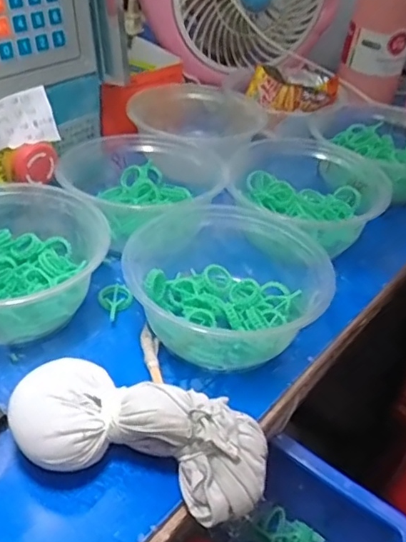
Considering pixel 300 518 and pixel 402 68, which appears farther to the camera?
pixel 402 68

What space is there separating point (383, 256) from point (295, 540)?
0.801 ft

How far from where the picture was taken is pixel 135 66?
67.2 cm

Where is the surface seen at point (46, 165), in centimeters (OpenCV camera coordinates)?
(-12.6, -8.4, 45.2)

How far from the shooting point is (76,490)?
307mm

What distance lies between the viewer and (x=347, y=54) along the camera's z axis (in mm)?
700

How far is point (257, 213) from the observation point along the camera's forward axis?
0.43 meters

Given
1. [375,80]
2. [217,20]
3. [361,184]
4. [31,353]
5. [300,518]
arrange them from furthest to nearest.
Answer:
[375,80]
[217,20]
[361,184]
[300,518]
[31,353]

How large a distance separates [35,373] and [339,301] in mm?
242

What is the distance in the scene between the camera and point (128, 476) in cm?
31.5

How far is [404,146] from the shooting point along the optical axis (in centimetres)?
57.1

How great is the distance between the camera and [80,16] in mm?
450

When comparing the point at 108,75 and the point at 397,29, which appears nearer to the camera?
the point at 108,75

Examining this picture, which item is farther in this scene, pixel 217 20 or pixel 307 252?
pixel 217 20

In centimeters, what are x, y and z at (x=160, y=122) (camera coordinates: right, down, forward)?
(-4.6, -15.8, 60.4)

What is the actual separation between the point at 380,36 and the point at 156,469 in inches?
22.21

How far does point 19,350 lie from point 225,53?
45.4cm

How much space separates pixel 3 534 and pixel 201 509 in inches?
3.93

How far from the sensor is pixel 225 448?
298mm

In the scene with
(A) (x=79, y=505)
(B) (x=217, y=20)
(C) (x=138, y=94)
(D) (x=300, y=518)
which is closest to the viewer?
(A) (x=79, y=505)

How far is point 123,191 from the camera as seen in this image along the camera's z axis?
49.7 cm

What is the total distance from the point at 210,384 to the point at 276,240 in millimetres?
117

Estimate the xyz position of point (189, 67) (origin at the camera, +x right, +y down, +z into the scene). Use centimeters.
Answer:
(-1.6, -23.8, 66.5)
